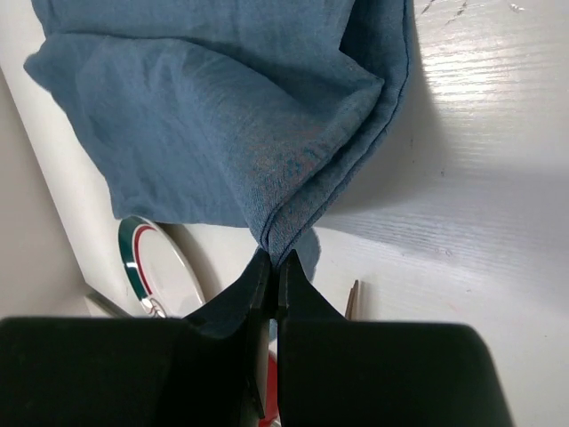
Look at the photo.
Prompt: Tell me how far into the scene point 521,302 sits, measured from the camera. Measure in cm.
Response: 17.9

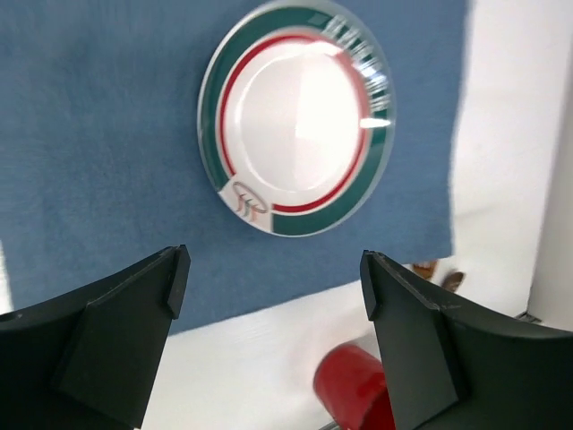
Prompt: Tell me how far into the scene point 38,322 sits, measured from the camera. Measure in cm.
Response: 7.2

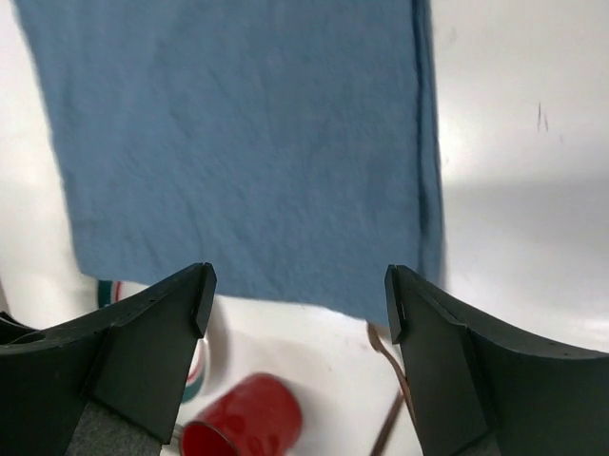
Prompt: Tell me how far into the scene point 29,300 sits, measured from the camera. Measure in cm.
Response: 64.6

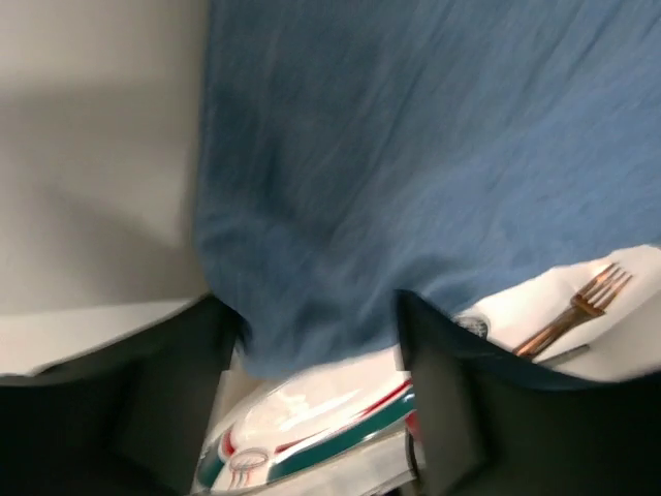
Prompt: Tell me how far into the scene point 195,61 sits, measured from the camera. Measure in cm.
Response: 8.6

